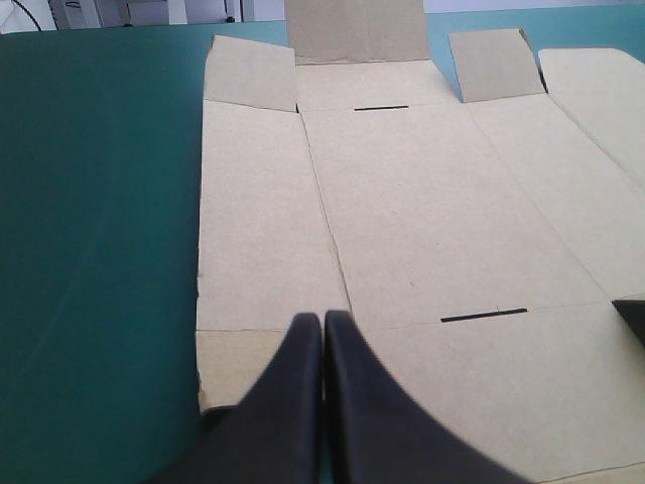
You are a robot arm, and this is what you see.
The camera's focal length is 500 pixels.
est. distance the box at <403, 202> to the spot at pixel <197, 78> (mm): 265
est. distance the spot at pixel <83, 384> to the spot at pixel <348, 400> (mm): 244
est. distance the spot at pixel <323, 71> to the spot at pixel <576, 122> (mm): 257
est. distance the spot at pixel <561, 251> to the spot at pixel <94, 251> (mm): 329
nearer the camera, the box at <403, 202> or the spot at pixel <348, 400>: spot at pixel <348, 400>
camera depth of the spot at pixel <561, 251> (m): 0.360
